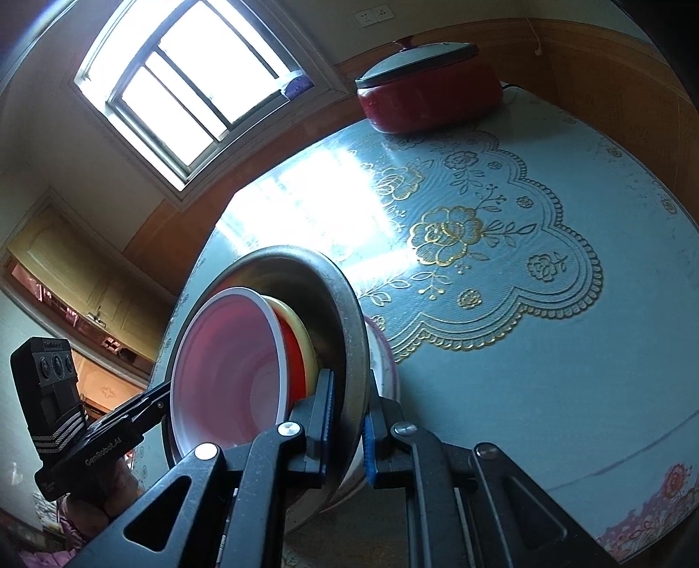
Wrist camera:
- estimated depth of the red lidded pot at (428,101) (cm): 36
- the spot at pixel (152,229) camera range (cm): 176
- the steel bowl at (344,315) depth value (cm): 11
- measured depth of the pink bowl at (227,372) (cm): 17
- proximity winner the table at (524,393) vs the spot at pixel (439,290): table at (524,393)
- far object the spot at pixel (202,365) vs the spot at pixel (169,120): spot at pixel (169,120)
- the spot at pixel (321,88) z-depth (cm): 101
- the steel bowl at (344,315) ↔ the red lidded pot at (428,101) distance (cm): 46
